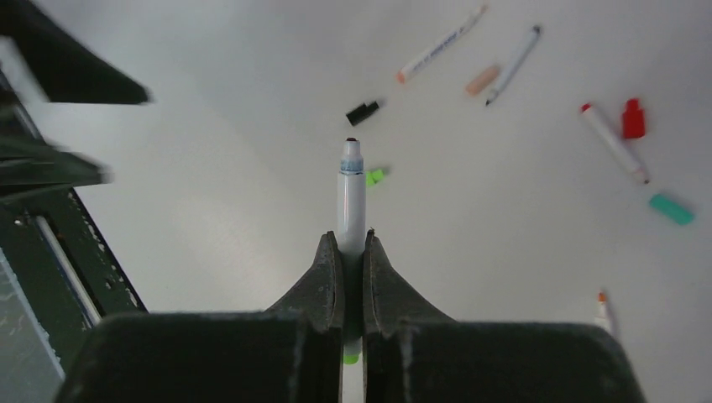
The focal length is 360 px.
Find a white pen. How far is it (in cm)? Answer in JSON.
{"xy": [508, 73], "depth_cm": 34.4}
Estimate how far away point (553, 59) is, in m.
0.34
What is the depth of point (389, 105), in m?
0.37
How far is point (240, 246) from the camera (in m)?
0.39
